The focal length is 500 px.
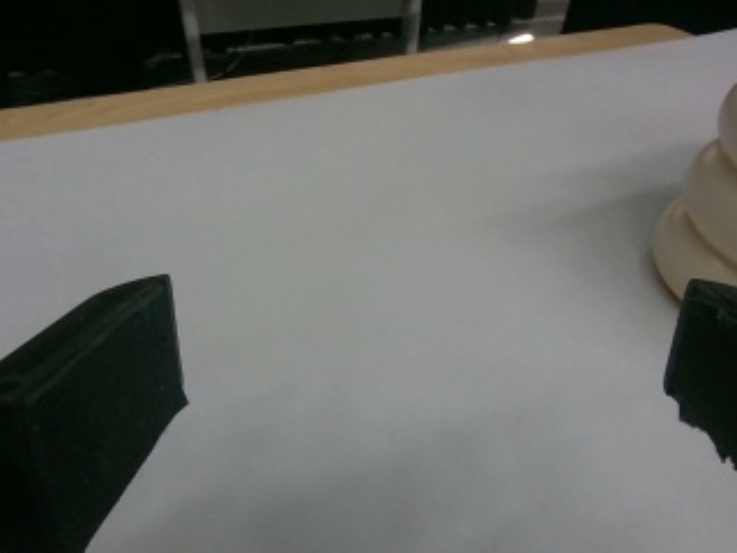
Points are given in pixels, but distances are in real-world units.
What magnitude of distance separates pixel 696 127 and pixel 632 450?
308 millimetres

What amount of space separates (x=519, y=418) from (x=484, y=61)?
1.397 ft

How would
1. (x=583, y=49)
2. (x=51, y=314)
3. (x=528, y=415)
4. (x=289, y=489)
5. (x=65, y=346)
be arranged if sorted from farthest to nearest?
(x=583, y=49) → (x=51, y=314) → (x=528, y=415) → (x=289, y=489) → (x=65, y=346)

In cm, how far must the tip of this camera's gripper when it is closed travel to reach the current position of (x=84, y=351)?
6.9

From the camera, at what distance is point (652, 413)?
0.192m

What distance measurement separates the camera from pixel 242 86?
0.438 metres

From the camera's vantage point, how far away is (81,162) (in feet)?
0.995

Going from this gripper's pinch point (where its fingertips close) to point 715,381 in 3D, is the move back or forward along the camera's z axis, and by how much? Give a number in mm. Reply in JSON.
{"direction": "back", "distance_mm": 39}

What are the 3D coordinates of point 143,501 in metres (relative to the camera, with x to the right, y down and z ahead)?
(-0.073, 0.073, 0.162)

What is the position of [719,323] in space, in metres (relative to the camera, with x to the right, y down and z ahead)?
(0.051, 0.007, 0.072)

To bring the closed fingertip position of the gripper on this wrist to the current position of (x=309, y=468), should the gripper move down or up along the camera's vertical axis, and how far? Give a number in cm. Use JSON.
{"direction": "down", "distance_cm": 5.8}

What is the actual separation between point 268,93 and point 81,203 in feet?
0.681

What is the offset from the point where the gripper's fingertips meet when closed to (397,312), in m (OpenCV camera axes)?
(0.002, 0.008, 0.113)

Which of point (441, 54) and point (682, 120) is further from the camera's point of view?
point (441, 54)

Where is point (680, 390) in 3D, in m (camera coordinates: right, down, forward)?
(0.051, 0.019, 0.081)

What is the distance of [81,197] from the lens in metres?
0.278

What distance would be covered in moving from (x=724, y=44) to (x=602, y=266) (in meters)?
0.449

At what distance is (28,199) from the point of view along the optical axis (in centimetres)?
27.5

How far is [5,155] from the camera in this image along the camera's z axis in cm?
30.4

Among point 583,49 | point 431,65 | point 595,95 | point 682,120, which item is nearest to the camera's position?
point 682,120

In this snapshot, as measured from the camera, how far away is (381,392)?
0.195 meters

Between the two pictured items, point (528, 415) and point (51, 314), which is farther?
point (51, 314)

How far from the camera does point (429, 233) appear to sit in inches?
10.52

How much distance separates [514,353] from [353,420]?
0.075 meters

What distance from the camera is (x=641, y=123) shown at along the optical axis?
1.241ft

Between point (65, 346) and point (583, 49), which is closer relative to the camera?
point (65, 346)

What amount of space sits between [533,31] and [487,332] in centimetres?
255.4
